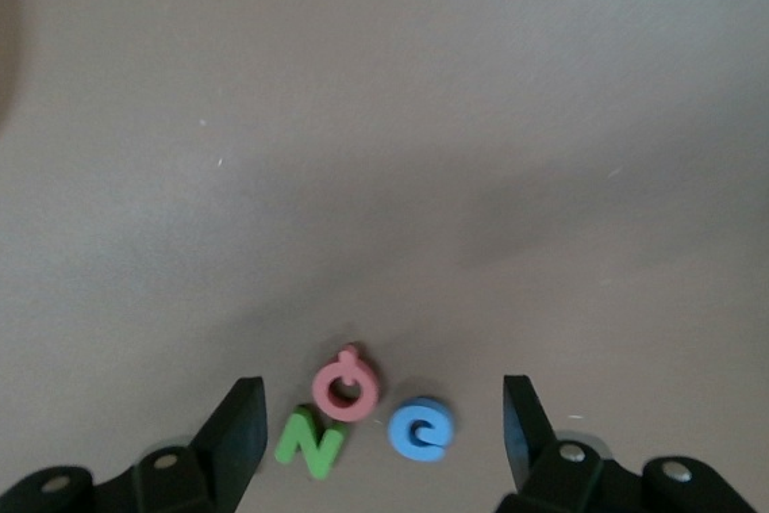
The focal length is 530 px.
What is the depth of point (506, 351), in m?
0.259
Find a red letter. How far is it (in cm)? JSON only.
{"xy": [343, 383], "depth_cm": 27.0}
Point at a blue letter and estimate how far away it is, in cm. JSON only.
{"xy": [420, 429], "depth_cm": 26.5}
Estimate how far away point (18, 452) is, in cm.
29.7
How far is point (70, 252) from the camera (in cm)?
26.9
